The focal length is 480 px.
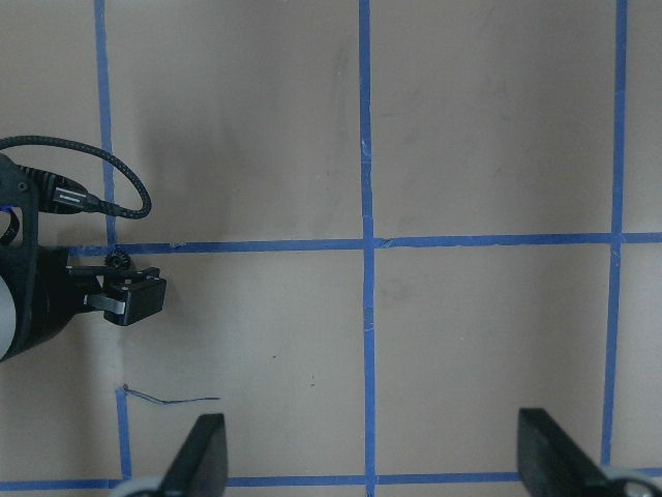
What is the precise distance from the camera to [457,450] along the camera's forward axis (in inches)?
19.03

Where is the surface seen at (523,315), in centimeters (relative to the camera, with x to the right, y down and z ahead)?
(18.6, 6.5, 46.8)

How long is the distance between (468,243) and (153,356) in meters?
0.325

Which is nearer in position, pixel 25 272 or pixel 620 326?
pixel 25 272

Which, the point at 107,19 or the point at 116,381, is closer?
the point at 107,19

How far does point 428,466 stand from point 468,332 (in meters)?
0.143

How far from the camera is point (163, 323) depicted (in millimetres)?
469

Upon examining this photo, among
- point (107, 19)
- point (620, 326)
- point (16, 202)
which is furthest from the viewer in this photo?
point (620, 326)

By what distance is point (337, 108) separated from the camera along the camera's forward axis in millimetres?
447

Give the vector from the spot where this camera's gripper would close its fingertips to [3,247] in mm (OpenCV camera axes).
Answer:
(-221, -58, 144)

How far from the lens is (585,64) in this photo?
17.45 inches

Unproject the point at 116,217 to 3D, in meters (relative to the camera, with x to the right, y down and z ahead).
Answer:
(-0.206, -0.029, 0.458)

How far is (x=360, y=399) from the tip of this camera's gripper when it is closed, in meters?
0.331

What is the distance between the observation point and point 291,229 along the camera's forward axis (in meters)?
0.459

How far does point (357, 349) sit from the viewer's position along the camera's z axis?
0.472m

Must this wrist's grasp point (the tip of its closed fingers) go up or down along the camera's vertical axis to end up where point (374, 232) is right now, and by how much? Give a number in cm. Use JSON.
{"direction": "up", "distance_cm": 7.3}

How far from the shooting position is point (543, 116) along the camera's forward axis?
44.8 centimetres

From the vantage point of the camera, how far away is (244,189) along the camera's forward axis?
1.493 ft

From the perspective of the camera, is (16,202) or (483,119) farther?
(483,119)

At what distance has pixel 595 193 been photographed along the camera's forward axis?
456mm

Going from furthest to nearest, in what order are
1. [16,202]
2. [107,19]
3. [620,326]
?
[620,326] > [107,19] > [16,202]

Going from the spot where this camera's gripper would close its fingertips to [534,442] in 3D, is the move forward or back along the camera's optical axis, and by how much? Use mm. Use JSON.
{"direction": "back", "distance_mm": 27}

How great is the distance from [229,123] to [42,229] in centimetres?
20.5

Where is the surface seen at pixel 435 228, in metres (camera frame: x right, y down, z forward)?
(0.098, -0.019, 0.460)

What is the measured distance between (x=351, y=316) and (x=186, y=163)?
0.214 meters

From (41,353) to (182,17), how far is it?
13.77 inches

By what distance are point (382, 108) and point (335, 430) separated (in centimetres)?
31.7
